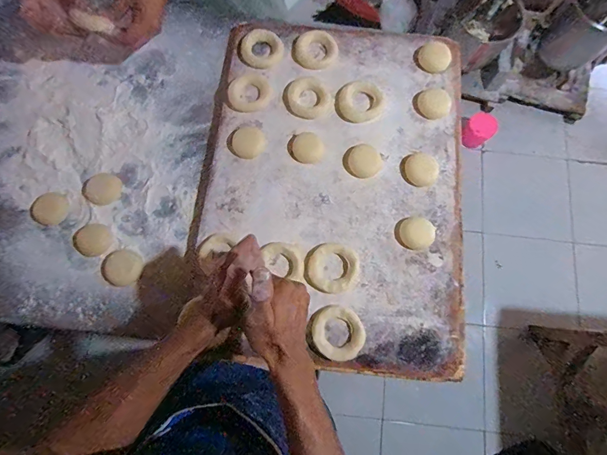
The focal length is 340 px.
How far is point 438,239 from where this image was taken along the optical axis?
0.552 metres

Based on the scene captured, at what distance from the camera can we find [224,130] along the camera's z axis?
0.597m

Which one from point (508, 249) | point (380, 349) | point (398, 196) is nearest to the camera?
point (380, 349)

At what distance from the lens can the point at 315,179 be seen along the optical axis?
576 mm

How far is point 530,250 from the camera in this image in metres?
1.396

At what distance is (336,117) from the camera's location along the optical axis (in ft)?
1.962

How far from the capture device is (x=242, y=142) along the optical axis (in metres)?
0.590

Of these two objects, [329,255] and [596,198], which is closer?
[329,255]

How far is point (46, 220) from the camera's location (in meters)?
0.592

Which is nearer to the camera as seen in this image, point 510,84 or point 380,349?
point 380,349

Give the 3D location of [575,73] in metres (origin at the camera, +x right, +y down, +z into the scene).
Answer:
(1.196, -0.678, 1.514)

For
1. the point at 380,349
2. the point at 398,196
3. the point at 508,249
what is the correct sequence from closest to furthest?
the point at 380,349, the point at 398,196, the point at 508,249

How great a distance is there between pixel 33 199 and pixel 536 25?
70.90 inches

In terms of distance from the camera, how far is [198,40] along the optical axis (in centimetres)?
67.7

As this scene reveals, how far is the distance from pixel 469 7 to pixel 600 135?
2.743ft

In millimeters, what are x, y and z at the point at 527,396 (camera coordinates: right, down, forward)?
(776, 584, 1192)

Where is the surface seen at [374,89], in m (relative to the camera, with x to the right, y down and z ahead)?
(0.127, -0.246, 0.614)

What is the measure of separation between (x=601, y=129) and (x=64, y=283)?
2.089 m

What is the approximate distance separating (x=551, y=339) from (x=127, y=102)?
1464mm

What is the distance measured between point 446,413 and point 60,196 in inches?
60.16

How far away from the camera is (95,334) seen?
0.540 metres

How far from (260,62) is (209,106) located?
0.123 meters

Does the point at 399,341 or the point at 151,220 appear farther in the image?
the point at 151,220
